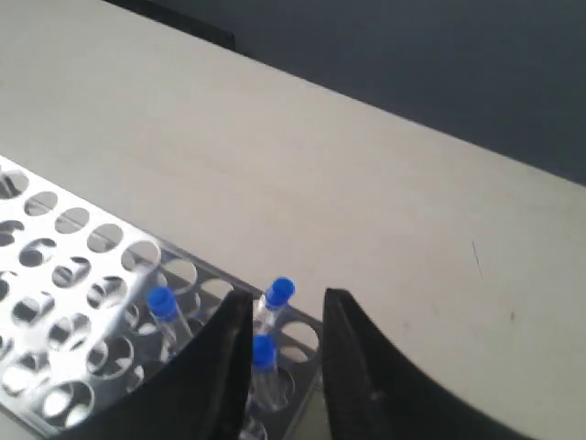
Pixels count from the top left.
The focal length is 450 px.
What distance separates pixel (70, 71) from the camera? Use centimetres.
50.9 cm

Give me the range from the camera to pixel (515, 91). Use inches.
26.5 in

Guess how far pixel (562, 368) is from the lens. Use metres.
0.319 m

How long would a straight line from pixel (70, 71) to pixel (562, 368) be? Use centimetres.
54.3 cm

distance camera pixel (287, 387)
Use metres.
0.219 m

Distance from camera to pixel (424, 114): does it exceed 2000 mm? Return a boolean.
False

